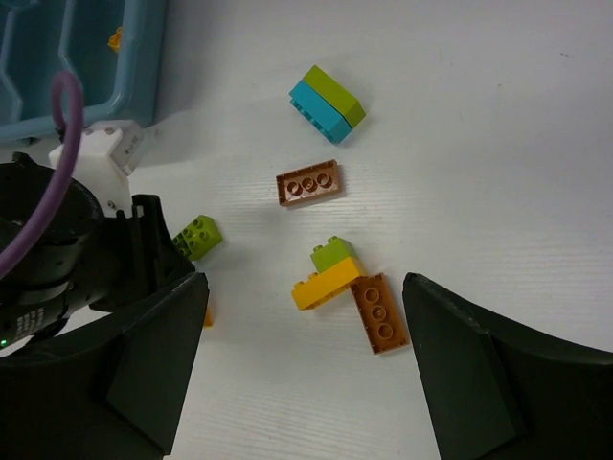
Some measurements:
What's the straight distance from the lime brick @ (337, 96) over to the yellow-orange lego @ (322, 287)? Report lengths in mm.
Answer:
175mm.
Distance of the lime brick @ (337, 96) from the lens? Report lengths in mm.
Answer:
349mm.
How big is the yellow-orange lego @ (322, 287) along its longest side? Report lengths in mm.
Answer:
65mm.
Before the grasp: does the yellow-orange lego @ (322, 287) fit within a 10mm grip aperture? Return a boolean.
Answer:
False
